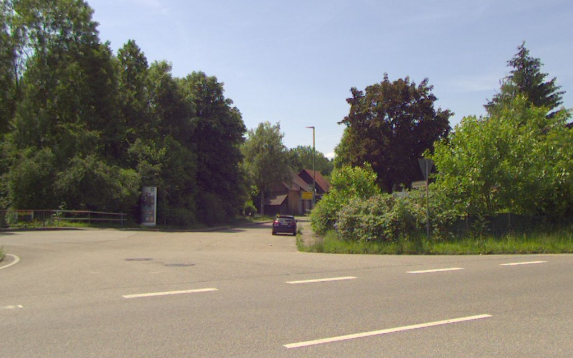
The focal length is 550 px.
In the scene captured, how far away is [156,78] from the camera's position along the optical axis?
1908 inches

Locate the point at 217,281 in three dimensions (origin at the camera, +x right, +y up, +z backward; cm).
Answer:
(-119, -169, -939)

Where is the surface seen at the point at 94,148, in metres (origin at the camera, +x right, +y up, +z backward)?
(-15.81, 2.38, -45.03)

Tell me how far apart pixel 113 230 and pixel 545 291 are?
26.3 m

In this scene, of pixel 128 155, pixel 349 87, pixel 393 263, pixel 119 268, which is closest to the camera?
pixel 119 268

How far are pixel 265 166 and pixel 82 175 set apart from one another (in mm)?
42261

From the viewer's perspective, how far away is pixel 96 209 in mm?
37579

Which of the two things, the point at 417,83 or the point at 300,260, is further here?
the point at 417,83

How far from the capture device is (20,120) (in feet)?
130

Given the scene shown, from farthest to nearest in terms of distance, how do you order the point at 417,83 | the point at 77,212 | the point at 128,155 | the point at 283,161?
the point at 283,161 > the point at 417,83 > the point at 128,155 > the point at 77,212

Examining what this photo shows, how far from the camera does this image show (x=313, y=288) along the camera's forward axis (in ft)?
29.2

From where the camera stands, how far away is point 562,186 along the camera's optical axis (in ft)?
68.0

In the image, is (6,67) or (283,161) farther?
(283,161)

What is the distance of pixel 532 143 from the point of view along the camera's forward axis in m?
19.9

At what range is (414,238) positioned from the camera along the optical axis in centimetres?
1865

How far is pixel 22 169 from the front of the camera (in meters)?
35.1

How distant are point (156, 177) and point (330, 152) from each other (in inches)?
1629

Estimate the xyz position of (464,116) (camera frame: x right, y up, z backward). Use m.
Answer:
(6.37, 2.13, -20.11)

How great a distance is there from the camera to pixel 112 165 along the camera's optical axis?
125ft

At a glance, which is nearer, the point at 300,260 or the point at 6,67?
the point at 300,260

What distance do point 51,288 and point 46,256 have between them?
637cm

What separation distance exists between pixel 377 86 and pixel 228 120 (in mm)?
20670

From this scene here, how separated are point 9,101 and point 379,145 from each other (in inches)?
1209
